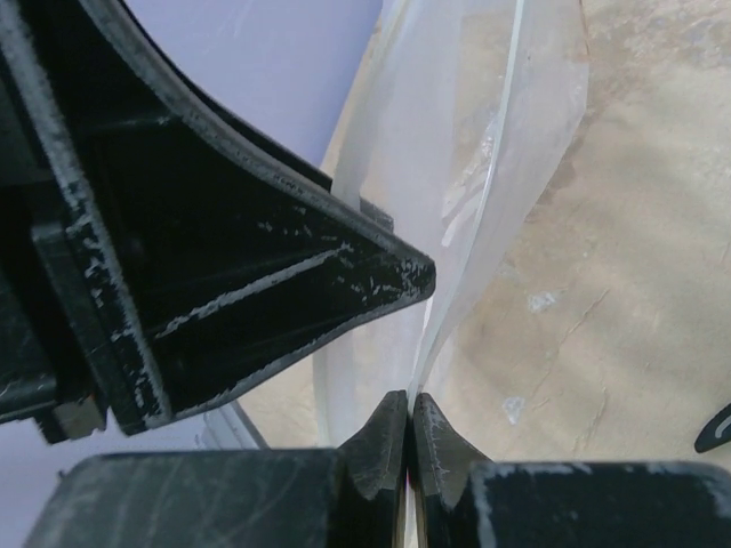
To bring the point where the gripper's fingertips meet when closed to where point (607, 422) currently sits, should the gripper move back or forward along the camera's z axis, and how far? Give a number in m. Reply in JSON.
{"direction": "forward", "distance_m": 0.113}

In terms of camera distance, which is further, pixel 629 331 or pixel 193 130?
pixel 629 331

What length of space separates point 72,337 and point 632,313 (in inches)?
10.16

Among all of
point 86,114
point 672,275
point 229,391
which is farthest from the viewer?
point 672,275

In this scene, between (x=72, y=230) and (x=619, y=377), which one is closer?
(x=72, y=230)

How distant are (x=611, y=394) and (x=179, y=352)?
0.763 ft

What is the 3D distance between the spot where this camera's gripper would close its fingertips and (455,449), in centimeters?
5.5

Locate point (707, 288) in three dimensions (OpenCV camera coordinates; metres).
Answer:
(0.173, 0.007, 0.233)

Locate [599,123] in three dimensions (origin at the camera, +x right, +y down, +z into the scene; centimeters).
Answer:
(14.8, -9.6, 30.1)

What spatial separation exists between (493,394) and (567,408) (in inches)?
2.09

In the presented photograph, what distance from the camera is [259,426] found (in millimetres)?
534

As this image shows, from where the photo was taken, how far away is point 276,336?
0.13m

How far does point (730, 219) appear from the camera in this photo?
23.1 centimetres

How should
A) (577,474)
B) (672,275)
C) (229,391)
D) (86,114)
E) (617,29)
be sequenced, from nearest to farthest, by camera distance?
(577,474) → (86,114) → (229,391) → (672,275) → (617,29)

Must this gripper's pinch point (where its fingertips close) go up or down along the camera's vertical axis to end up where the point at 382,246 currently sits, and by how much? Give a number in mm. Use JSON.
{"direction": "up", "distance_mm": 45}

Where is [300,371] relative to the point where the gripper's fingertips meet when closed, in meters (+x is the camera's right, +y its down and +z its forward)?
(-0.075, 0.058, 0.351)

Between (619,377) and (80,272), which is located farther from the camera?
(619,377)

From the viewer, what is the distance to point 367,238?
0.420 feet

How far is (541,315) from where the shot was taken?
0.997 feet

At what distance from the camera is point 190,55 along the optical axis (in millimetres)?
476

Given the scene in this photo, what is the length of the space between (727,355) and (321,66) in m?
0.47

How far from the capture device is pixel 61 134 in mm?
84

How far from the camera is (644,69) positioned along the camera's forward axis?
0.28 metres

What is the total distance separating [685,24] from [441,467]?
31.4 cm

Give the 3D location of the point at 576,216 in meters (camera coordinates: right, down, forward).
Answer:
(0.132, -0.036, 0.300)

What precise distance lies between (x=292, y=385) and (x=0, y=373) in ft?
1.35

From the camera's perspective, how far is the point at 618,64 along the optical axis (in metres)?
0.30
